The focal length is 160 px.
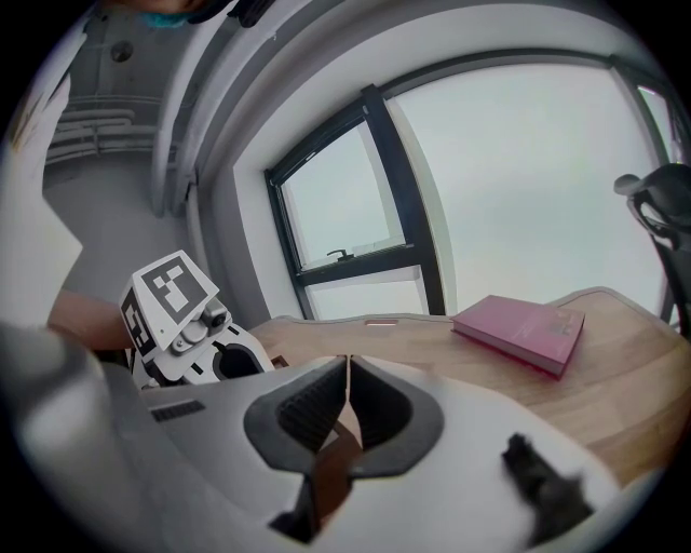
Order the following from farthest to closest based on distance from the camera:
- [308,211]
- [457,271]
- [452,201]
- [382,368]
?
1. [308,211]
2. [457,271]
3. [452,201]
4. [382,368]

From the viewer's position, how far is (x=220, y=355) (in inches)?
5.41

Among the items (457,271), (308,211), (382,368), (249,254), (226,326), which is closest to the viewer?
(382,368)

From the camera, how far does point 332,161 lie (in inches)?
33.93

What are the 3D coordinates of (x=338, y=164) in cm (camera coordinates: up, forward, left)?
(65.5, 84.8, 5.6)

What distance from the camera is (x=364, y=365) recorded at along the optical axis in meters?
0.09

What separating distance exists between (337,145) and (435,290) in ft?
3.15

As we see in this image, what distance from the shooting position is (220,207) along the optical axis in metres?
1.10

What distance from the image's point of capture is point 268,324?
81.7cm

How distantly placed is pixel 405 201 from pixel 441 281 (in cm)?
38.1

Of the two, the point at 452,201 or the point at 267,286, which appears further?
the point at 267,286

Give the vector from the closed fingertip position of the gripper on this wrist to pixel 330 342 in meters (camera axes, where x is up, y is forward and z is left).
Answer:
(-0.142, 0.349, 0.043)

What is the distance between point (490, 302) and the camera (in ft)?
1.05

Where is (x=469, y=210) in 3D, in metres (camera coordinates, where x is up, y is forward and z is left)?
(0.295, 0.601, -0.540)

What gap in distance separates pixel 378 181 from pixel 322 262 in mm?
622

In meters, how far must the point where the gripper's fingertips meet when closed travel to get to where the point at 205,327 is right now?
0.14

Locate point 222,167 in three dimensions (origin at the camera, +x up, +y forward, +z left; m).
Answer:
(0.857, 0.960, 0.988)

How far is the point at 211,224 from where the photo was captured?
50.26 inches

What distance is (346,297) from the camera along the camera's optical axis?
1.07 metres

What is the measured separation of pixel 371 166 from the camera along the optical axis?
76.2cm

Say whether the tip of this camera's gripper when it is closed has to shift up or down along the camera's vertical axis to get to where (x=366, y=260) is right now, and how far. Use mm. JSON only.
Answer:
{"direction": "up", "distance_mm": 136}

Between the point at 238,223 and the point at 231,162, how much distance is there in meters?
0.46

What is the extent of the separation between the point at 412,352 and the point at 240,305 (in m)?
1.49

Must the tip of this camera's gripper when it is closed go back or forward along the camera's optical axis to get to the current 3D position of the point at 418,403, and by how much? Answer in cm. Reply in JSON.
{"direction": "back", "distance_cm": 5.4}

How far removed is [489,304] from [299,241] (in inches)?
45.27

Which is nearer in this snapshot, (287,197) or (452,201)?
(452,201)

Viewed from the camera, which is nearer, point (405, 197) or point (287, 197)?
point (405, 197)
